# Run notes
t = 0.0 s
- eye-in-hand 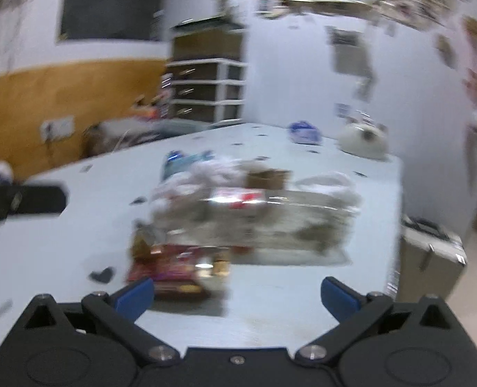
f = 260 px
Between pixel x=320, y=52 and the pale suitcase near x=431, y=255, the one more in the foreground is the pale suitcase near x=431, y=255.
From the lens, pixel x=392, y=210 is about 41.6 cm away.
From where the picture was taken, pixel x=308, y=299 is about 22.2 cm away.
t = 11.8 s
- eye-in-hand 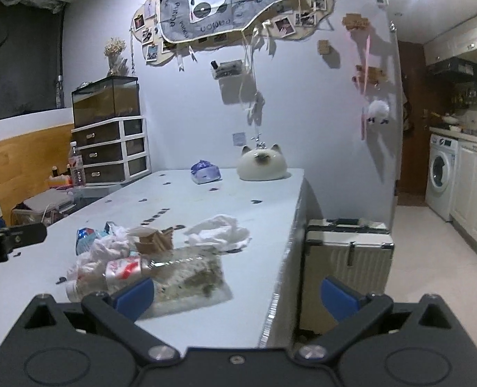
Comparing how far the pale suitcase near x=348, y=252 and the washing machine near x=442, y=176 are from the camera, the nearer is the pale suitcase.
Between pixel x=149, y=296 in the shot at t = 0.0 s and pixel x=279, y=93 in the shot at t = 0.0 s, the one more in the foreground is pixel x=149, y=296 in the shot at t = 0.0 s.
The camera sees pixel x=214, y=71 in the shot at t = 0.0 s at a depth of 99.7 cm.
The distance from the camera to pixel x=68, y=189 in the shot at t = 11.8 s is 107.2 cm.
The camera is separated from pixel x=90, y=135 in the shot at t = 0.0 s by 106.2 cm.
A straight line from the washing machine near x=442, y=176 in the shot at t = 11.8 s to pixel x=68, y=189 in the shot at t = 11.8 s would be 309.0 cm long.
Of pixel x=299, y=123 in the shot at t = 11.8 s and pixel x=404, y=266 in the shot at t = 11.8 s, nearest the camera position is pixel x=299, y=123 in the shot at t = 11.8 s.
